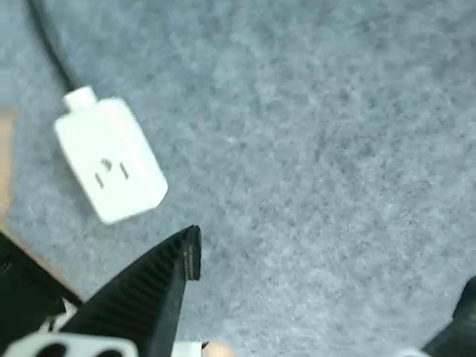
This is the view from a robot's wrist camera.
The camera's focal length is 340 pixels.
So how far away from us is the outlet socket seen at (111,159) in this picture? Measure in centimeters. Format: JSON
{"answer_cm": 14.3}
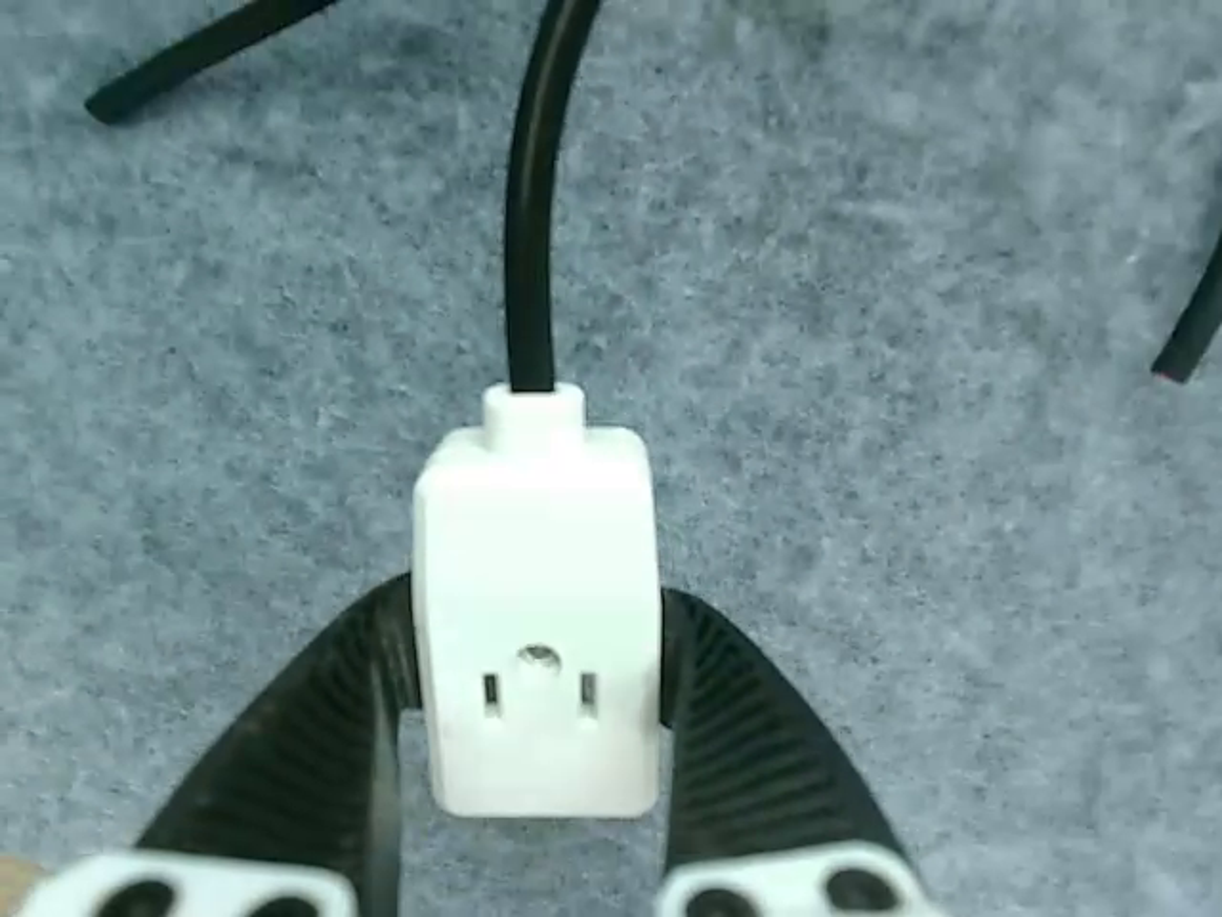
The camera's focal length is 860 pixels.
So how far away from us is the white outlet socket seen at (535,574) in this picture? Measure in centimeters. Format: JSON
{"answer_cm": 11.1}
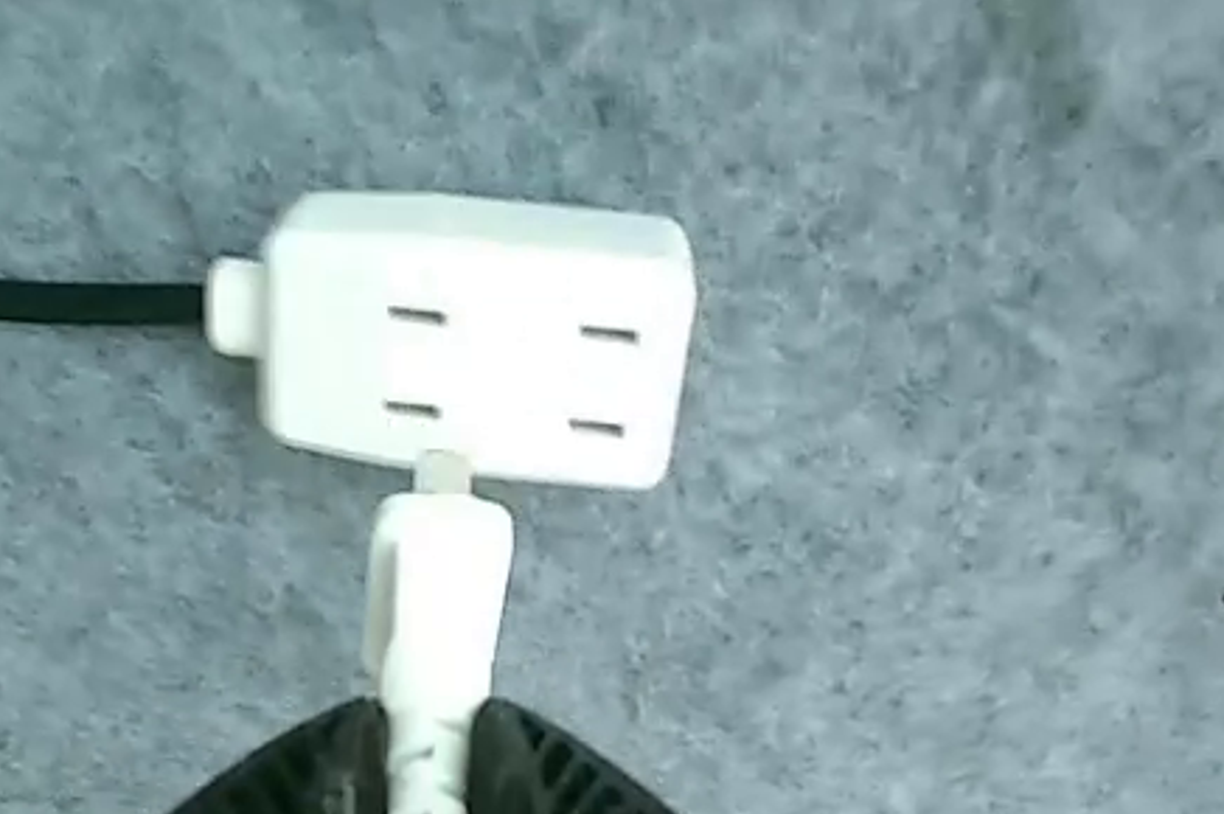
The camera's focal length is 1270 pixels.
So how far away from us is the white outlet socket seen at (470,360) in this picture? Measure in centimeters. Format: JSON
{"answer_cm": 16.2}
